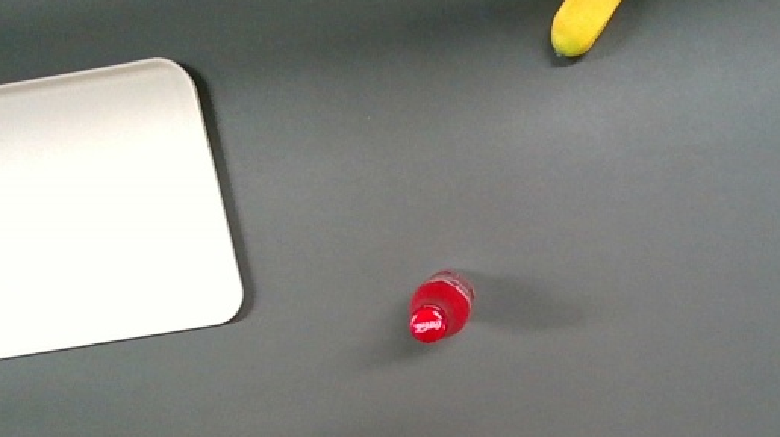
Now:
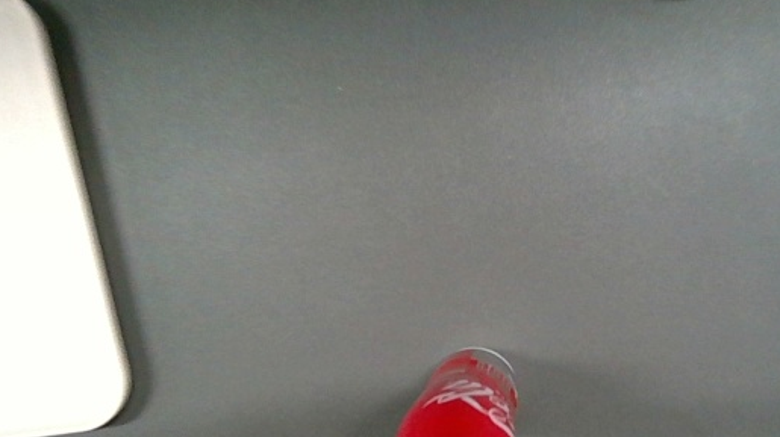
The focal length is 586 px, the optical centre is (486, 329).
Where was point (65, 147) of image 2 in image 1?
[206, 154]
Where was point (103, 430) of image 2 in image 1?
[228, 323]
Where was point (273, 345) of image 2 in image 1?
[330, 270]
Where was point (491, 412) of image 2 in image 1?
[459, 288]
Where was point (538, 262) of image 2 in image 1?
[485, 218]
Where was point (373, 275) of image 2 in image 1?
[389, 227]
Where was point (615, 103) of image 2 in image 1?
[527, 125]
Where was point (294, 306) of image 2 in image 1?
[342, 246]
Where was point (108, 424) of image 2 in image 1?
[231, 319]
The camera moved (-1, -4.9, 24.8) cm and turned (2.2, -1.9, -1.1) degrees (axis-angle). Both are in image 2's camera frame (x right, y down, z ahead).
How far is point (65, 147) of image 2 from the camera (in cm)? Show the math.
Same point in image 1: (206, 154)
Lens distortion: small
Corrected for the turn = (206, 154) rotated by (-2.2, 1.9, 1.1) degrees = (235, 176)
Parallax in x = 235 - 65 = 170 px
Pixels from centre = 235 - 486 = -251 px
Depth = (focal length × move right - pixels from centre × move ahead) / parallax = (586 × (-1) - (-251) × 24.8) / 170 = (-586 - (-6224.8)) / 170 = 5638.8 / 170 = 33.2 cm
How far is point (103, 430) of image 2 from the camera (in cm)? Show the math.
Same point in image 1: (228, 323)
Lens distortion: small
Corrected for the turn = (228, 323) rotated by (-2.2, 1.9, 1.1) degrees = (251, 341)
Parallax in x = 251 - 103 = 148 px
Pixels from centre = 251 - 486 = -235 px
Depth = (focal length × move right - pixels from centre × move ahead) / parallax = (586 × (-1) - (-235) × 24.8) / 148 = (-586 - (-5828)) / 148 = 5242 / 148 = 35.4 cm
